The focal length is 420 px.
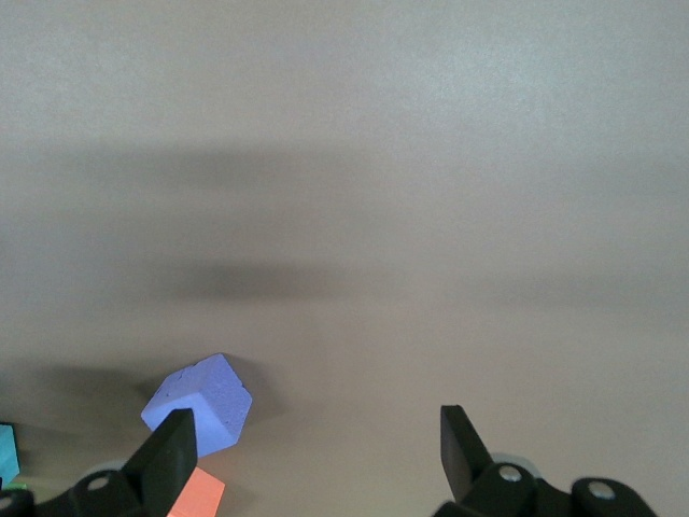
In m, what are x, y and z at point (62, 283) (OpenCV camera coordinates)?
(-0.251, 0.021, 0.365)

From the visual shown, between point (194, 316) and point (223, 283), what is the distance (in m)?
0.043

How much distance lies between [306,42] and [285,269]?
6.97 inches

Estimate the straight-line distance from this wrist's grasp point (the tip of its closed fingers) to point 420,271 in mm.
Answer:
212

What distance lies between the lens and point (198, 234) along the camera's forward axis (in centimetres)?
34.8

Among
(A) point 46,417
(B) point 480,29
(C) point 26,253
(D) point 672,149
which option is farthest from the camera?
(A) point 46,417

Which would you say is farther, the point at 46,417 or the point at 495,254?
the point at 46,417

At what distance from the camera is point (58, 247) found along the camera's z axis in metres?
0.354

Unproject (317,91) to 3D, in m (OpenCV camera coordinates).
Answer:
(-0.023, -0.127, 0.311)

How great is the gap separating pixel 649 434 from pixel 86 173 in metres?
0.570

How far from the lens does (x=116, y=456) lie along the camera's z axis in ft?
1.398

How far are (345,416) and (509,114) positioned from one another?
0.305 m

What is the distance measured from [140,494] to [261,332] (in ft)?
0.880

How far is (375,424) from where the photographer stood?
40.9 cm

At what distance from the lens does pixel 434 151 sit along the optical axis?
324mm

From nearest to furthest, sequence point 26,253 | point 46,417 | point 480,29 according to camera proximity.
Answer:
point 480,29 < point 26,253 < point 46,417

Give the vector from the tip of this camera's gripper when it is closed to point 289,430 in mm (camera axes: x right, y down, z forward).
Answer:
(-47, 109, 249)

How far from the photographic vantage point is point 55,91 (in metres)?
0.313

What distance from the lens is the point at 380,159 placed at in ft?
1.072

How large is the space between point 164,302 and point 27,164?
153 millimetres

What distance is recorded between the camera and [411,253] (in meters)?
0.351

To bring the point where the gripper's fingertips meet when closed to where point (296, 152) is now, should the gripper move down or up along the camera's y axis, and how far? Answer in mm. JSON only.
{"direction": "up", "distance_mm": 144}

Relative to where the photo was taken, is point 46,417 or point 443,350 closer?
point 443,350

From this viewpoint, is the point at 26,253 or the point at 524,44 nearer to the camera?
the point at 524,44

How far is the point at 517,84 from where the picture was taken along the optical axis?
1.010ft

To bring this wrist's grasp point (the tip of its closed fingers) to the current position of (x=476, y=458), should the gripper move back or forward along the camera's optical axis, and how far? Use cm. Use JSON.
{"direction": "back", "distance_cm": 4.9}

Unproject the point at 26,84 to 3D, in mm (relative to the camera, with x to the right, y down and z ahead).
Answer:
(-242, -133, 312)
